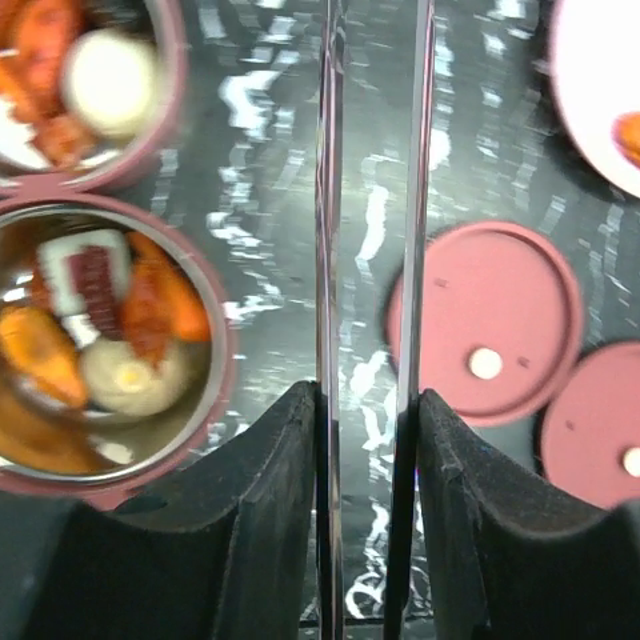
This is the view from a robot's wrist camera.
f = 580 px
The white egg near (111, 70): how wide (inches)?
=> 1.9 in
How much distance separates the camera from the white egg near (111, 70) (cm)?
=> 28.4 cm
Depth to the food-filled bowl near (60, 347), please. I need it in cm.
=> 32.9 cm
